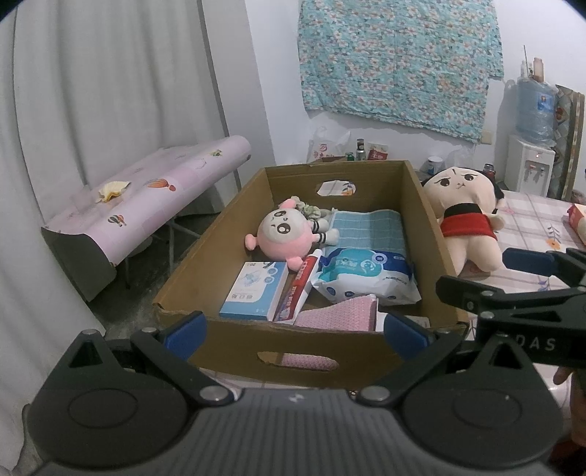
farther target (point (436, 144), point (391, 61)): point (436, 144)
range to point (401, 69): 53.7 inches
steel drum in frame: no
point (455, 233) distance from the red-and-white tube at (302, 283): 9.1 inches
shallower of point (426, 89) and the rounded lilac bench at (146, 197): the rounded lilac bench at (146, 197)
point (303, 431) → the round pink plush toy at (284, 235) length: 14.4 inches
